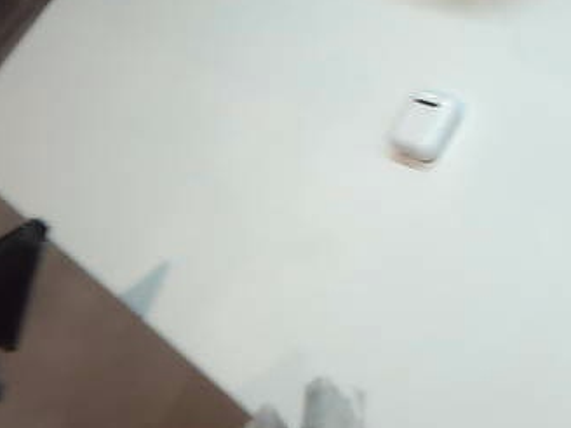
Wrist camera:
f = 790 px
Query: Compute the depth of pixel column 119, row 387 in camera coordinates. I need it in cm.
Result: 179
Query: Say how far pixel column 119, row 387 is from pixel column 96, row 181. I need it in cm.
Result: 107
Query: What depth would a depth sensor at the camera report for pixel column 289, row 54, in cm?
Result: 73
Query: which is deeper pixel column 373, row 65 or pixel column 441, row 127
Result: pixel column 373, row 65
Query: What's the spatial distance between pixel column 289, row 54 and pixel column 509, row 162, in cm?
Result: 27
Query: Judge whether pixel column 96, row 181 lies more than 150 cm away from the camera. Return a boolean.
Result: false
